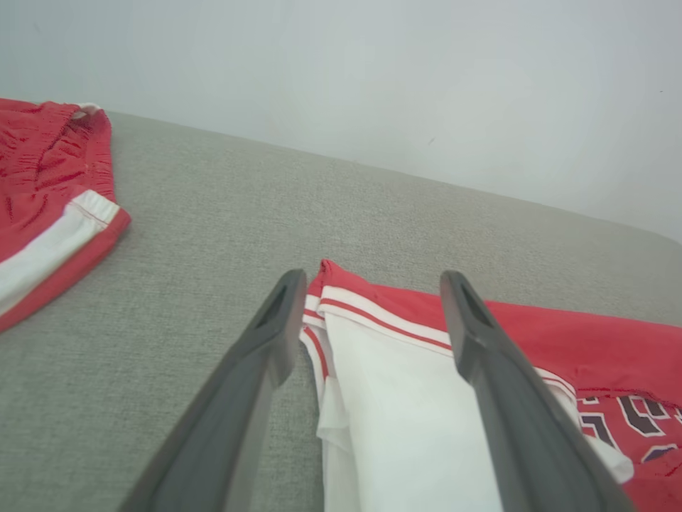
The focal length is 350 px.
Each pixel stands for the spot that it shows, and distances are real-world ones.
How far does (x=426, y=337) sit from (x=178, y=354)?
139 millimetres

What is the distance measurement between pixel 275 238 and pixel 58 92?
488 mm

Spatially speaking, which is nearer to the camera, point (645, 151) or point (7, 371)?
point (7, 371)

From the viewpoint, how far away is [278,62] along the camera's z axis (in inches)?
19.77

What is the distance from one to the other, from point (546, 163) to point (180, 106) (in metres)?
0.64

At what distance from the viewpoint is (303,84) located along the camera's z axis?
52.1cm

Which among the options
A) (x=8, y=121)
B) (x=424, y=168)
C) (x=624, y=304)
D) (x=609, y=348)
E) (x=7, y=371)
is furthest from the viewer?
(x=424, y=168)

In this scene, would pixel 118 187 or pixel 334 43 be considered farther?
pixel 334 43

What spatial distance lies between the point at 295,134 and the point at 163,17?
22.4 cm

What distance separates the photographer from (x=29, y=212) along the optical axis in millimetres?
181

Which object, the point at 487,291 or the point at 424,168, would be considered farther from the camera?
the point at 424,168

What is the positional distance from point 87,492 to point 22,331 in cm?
8.5

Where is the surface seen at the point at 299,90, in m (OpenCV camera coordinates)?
(-0.062, -0.248, 0.526)

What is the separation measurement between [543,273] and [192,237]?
0.984ft

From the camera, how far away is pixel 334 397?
165 mm

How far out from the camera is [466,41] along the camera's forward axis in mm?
501

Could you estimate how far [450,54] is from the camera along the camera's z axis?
1.673 feet

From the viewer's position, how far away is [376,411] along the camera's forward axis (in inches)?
6.23

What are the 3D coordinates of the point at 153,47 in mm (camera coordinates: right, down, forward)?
(-254, -284, 479)

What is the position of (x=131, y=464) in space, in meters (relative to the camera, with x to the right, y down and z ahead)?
(-0.085, 0.085, 0.137)

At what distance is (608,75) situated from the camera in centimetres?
53.9

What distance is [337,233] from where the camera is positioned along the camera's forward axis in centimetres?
27.4

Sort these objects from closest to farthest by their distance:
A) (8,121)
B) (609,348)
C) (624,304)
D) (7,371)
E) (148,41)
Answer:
(7,371) → (609,348) → (8,121) → (624,304) → (148,41)
